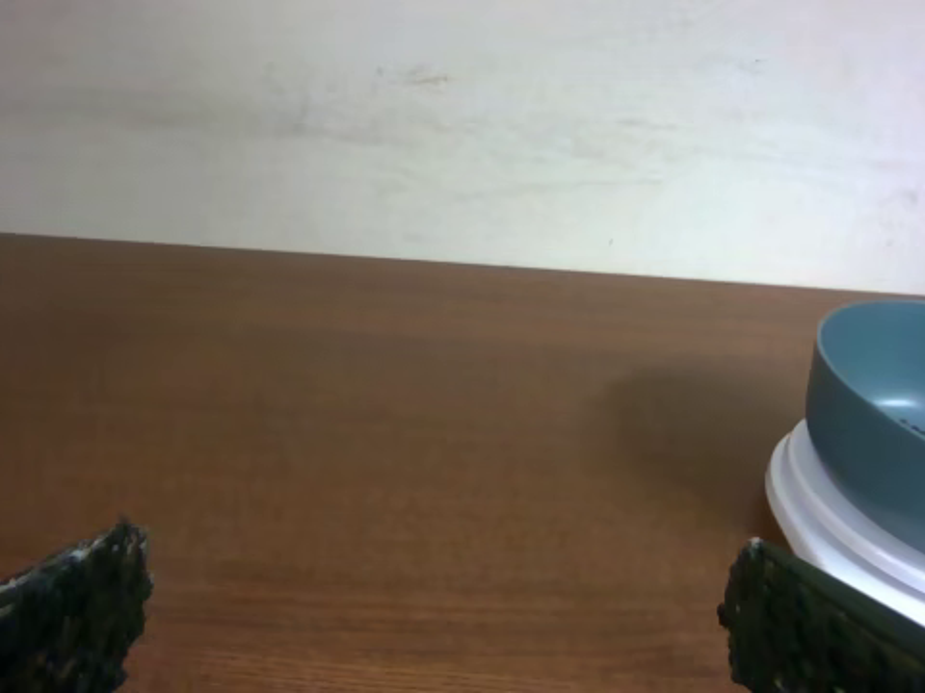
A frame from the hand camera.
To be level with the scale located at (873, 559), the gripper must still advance 0.140 m.
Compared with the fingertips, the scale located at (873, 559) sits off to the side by 0.194 m to the right.
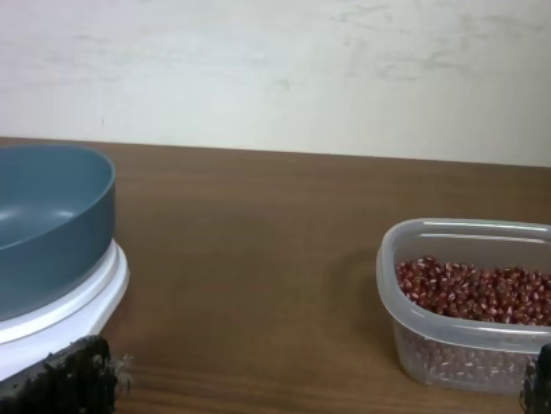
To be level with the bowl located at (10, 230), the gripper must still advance 0.244 m.
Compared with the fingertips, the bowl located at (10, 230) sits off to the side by 0.265 m to the left.
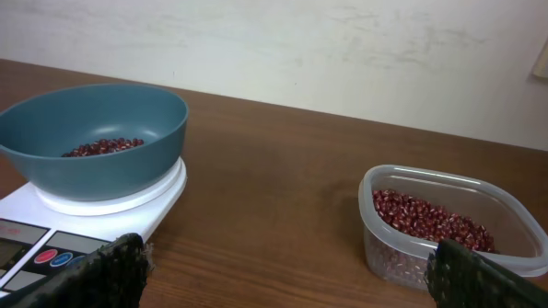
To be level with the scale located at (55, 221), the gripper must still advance 0.148 m.
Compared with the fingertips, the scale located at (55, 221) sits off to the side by 0.222 m to the left.
